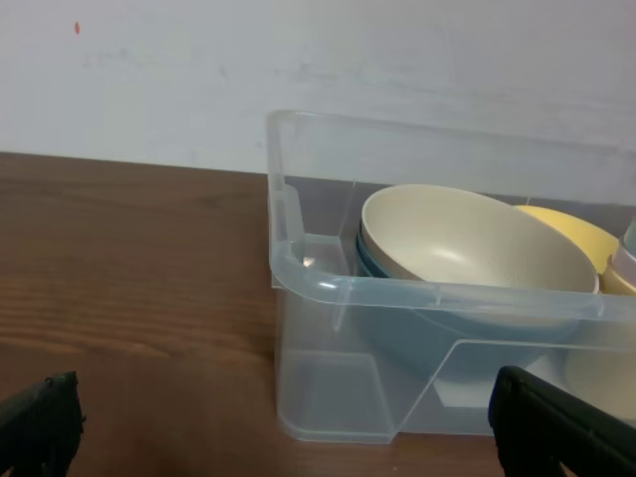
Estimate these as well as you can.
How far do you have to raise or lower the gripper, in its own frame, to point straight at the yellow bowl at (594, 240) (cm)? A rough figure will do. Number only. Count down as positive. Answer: +11
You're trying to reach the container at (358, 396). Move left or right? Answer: right
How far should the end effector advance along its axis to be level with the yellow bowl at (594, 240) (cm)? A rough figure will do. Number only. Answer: 30
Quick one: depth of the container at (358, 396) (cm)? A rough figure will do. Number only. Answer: 26
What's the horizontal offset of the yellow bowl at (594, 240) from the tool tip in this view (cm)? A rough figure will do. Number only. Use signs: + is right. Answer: +31
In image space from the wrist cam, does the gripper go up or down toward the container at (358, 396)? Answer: down
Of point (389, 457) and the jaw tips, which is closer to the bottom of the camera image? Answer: point (389, 457)
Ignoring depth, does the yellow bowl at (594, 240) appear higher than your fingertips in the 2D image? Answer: yes
